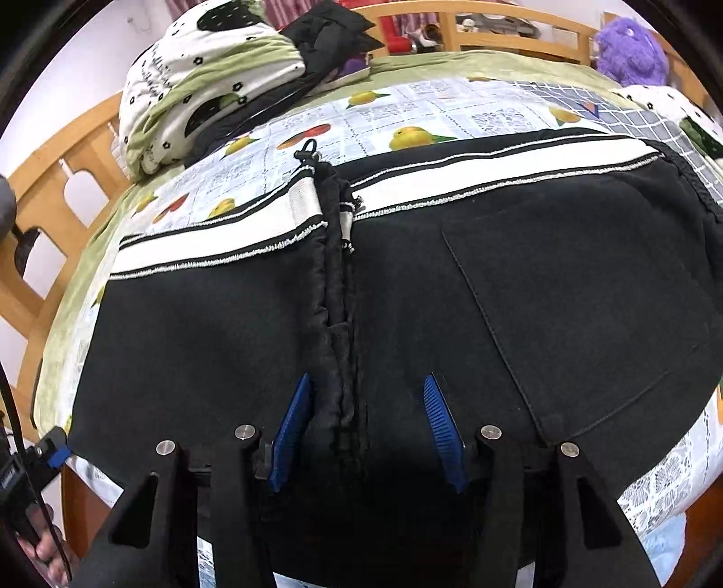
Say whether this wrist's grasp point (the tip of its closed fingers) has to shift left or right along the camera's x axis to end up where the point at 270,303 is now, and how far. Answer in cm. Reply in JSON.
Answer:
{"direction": "left", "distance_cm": 5.8}

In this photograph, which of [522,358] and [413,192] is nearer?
[522,358]

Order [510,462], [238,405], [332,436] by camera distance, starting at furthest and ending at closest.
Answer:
[238,405] > [332,436] > [510,462]

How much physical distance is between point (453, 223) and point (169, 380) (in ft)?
0.692

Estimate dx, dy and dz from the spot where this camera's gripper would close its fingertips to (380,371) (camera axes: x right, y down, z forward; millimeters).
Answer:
(5, -7, -1)

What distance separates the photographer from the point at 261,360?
0.457ft

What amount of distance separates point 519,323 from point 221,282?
0.184 meters

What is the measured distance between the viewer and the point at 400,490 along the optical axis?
9.8 cm

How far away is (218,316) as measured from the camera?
0.158m

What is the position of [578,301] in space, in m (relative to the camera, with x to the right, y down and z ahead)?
(0.114, -0.003, 0.119)

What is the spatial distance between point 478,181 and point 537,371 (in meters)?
0.145

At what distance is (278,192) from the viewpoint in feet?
0.637

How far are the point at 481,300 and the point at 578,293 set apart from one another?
0.194 feet

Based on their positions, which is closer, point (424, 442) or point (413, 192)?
point (424, 442)

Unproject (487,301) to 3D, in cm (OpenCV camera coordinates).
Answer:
(6.2, -0.3, 13.5)

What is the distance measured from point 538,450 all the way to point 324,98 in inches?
27.02

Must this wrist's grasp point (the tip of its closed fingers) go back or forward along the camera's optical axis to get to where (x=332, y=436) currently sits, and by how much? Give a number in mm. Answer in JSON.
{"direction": "back", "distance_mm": 26}

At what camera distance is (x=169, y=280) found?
0.604 ft

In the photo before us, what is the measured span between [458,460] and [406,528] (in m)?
0.050

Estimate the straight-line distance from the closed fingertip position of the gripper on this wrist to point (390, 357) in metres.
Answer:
0.017

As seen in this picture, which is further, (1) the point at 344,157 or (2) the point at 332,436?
(1) the point at 344,157

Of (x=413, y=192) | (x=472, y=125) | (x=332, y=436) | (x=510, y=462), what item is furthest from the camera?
(x=472, y=125)

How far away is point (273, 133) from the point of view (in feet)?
1.319

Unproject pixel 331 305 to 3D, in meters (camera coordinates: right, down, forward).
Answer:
(-0.018, -0.001, 0.142)

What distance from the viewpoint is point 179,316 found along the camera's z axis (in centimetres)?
16.3

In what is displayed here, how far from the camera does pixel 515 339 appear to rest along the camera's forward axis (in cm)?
12.0

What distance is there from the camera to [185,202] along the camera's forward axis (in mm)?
343
